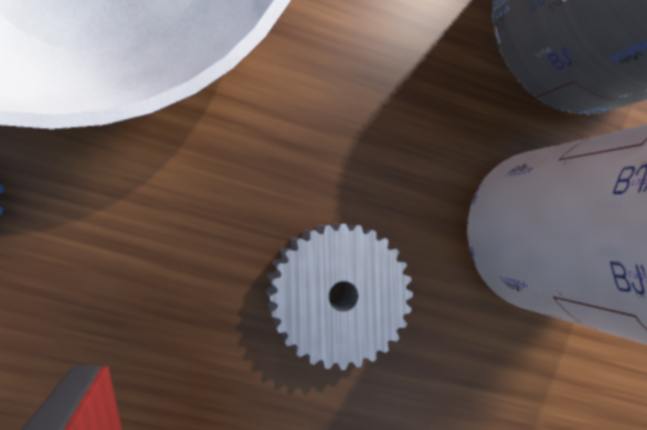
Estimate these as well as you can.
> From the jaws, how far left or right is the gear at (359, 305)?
Left by 6 millimetres.
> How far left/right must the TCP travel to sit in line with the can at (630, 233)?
Right by 45 millimetres.
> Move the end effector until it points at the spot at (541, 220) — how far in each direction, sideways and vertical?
Right by 39 millimetres, up by 4 millimetres.
